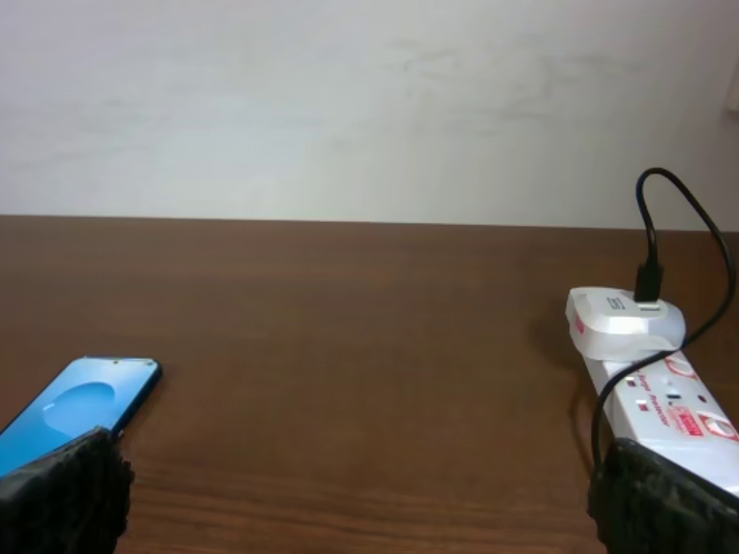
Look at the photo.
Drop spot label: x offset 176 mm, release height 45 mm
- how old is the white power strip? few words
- Can't tell from the photo.
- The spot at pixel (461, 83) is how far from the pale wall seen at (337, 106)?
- about 14.0 centimeters
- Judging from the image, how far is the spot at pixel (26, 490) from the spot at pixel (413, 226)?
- about 57.0 centimeters
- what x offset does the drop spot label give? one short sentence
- The x offset is 176 mm.
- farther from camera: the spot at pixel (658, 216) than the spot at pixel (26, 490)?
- yes
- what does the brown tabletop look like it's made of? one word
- Wood
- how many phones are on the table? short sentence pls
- There is one phone on the table.
